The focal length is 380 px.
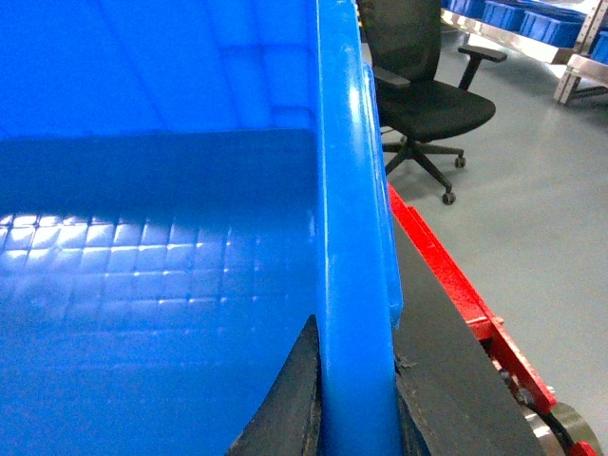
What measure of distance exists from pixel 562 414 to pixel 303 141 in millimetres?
363

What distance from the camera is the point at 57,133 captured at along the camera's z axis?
0.324 m

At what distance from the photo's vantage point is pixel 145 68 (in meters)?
0.261

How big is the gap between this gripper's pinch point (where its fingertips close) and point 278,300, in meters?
0.157

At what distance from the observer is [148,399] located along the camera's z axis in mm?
229

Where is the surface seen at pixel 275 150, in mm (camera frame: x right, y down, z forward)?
(-29, -69, 310)

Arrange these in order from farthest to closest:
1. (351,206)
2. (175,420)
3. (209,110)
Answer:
(209,110) > (175,420) > (351,206)

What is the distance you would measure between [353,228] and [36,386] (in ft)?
0.820

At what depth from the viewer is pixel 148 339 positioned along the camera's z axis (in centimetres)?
24.8

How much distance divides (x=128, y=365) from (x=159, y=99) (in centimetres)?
19.1

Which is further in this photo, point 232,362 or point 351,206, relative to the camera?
point 232,362

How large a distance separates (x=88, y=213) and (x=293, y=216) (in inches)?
6.55

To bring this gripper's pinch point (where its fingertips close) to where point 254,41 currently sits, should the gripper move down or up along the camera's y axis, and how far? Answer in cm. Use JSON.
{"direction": "up", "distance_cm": 14.6}

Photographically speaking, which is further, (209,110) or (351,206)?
(209,110)

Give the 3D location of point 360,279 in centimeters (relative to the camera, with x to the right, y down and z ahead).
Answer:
(1.2, 1.0, 9.0)

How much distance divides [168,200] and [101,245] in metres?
0.060

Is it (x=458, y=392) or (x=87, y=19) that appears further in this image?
(x=458, y=392)

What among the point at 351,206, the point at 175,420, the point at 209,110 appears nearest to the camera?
the point at 351,206

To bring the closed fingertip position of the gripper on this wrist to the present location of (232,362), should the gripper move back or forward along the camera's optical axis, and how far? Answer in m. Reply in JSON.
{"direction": "forward", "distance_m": 0.133}

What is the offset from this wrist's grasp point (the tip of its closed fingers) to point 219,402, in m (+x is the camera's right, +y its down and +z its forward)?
(-0.062, 0.075, 0.122)

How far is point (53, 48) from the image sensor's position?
24.9cm

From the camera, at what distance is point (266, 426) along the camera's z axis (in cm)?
6.7

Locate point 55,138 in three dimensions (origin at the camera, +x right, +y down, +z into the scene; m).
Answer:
(-0.219, -0.084, 0.327)

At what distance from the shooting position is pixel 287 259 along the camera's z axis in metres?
0.270

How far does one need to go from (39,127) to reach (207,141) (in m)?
0.141

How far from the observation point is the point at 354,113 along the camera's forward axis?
115mm

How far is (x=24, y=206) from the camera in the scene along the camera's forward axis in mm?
314
